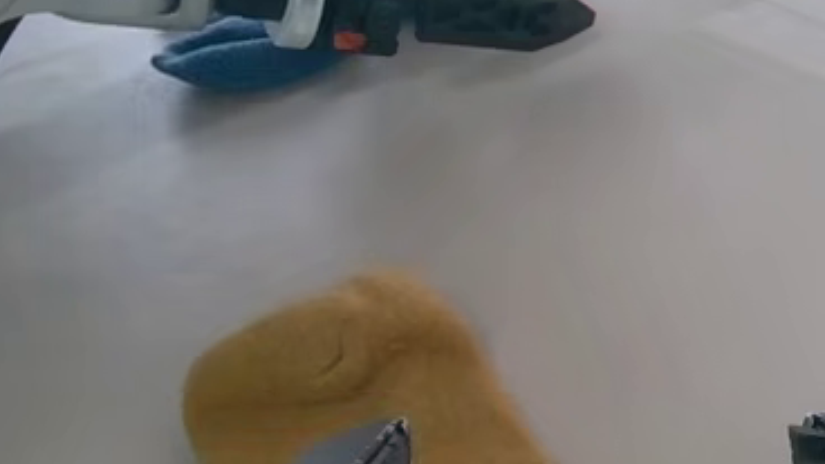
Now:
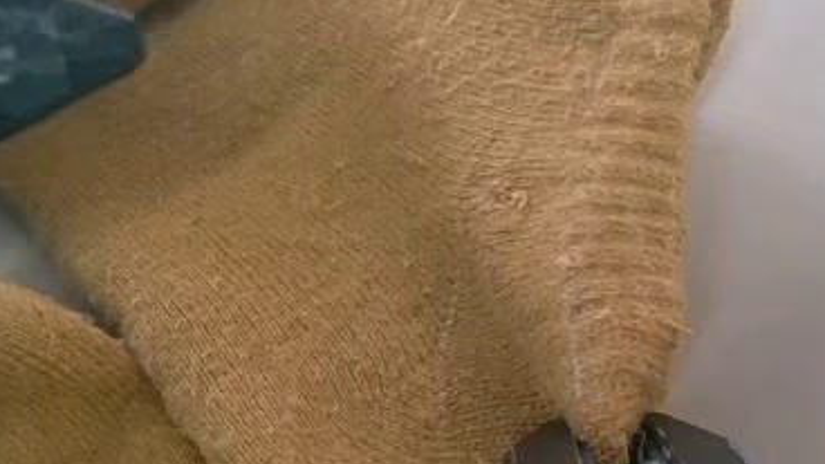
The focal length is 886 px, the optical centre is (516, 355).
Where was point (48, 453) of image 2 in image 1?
[415, 371]
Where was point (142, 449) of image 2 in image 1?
[458, 382]
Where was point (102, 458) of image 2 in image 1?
[438, 381]
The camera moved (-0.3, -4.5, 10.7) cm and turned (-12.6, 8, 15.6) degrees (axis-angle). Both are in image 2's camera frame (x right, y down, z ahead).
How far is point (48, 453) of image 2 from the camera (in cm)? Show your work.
Same point in image 1: (415, 371)
Lens distortion: small
Corrected for the turn = (415, 371) rotated by (12.6, -8, -15.6) degrees = (266, 219)
Disparity in y = 219 - 453 = -234 px
Pixels from centre = 219 - 355 = -136 px
Depth = (focal length * move down - pixels from centre * move ahead) / disparity = (886 * (-4.5) - (-136) * 10.7) / (-234) = (-3987 - (-1455.2)) / (-234) = -2531.8 / (-234) = 10.8 cm
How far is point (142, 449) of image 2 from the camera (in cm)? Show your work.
Same point in image 1: (458, 382)
Lens distortion: small
Corrected for the turn = (458, 382) rotated by (12.6, -8, -15.6) degrees = (314, 218)
Disparity in y = 218 - 449 = -231 px
Pixels from centre = 218 - 355 = -137 px
Depth = (focal length * move down - pixels from centre * move ahead) / disparity = (886 * (-4.5) - (-137) * 10.7) / (-231) = (-3987 - (-1465.9)) / (-231) = -2521.1 / (-231) = 10.9 cm
